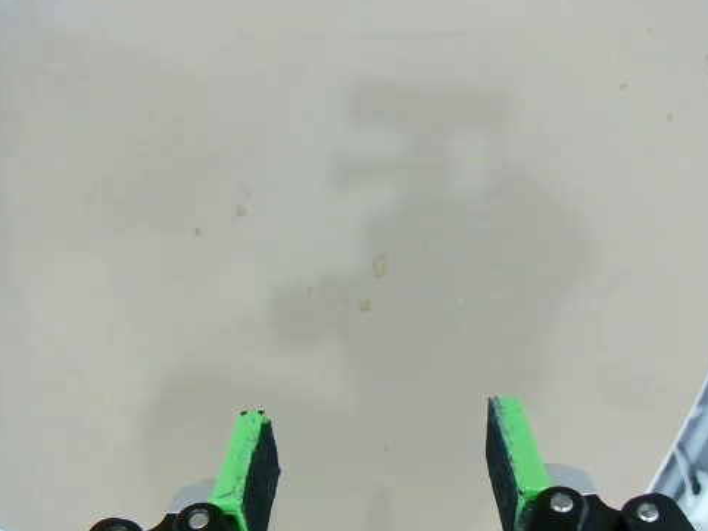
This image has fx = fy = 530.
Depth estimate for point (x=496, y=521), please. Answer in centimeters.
32.0 cm

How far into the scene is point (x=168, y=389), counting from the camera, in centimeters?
29.7 cm

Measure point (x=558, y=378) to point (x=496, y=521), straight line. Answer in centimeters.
11.0 cm

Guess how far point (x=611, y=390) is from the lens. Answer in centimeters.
29.9 cm

